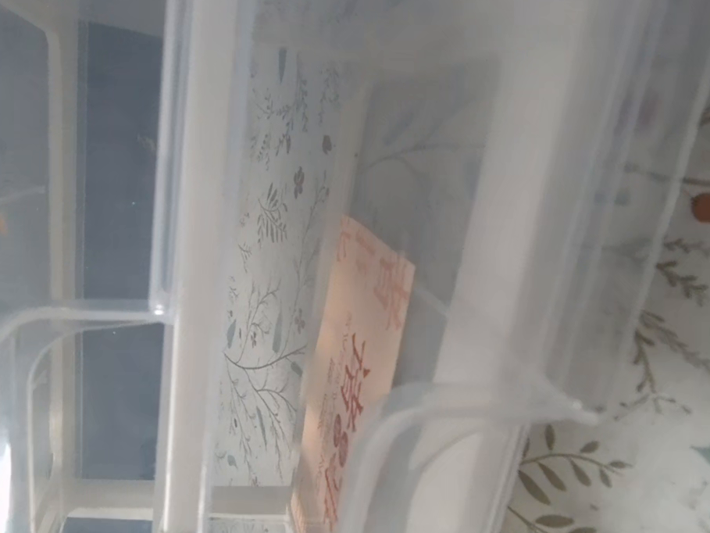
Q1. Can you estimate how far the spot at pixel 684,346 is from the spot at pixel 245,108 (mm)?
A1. 109

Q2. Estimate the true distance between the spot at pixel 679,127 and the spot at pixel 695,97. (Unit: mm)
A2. 7

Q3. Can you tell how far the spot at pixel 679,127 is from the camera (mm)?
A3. 129

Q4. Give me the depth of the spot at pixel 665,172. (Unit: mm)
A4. 132

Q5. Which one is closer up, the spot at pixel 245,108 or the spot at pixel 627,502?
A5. spot at pixel 245,108

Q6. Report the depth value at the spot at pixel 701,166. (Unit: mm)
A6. 128

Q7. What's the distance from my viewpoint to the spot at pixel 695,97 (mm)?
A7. 130

